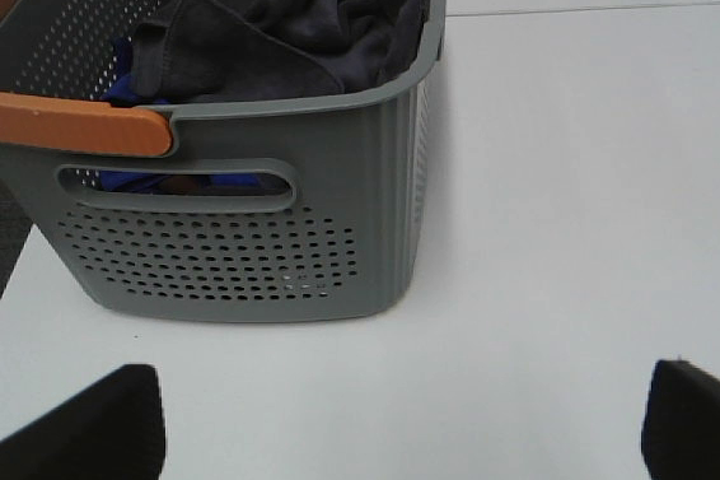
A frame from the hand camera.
Query: Suppose a grasp at the current spot misses the orange handle seen at <83, 129>. Seen from the camera, which side of the empty grasp is the orange handle seen at <83, 129> on, right or left?
(A) left
(B) right
Result: (A)
Query: Would cropping away the right half of this picture keep the orange handle seen at <83, 129> in view?
(A) yes
(B) no
Result: (A)
